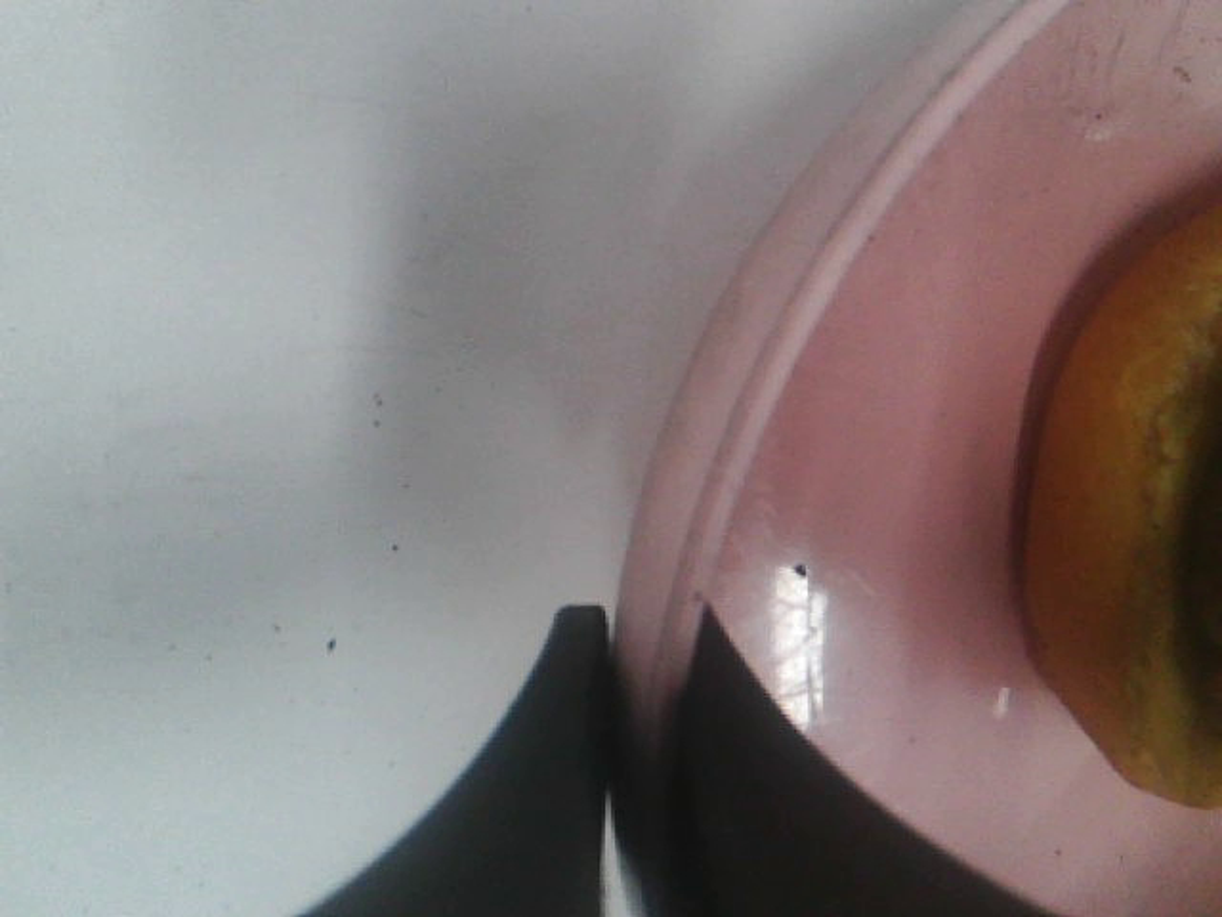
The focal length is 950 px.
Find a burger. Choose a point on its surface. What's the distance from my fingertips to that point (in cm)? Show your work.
Where the fingertips would meet: pixel (612, 671), depth ≈ 12.0 cm
Burger: pixel (1137, 554), depth ≈ 13.1 cm
Ahead = object depth - fingertip depth = 13.1 - 12.0 = 1.1 cm
Right of the fingertips ≈ 7.1 cm
Down from the fingertips ≈ -1.3 cm
Straight-line distance = √(ahead² + right² + down²) = √(1.1² + 7.1² + (-1.3)²) = 7.3 cm
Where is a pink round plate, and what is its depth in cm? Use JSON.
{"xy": [898, 480], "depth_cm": 13.5}
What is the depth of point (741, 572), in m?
0.123
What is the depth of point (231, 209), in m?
0.120
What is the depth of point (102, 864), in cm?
13.3
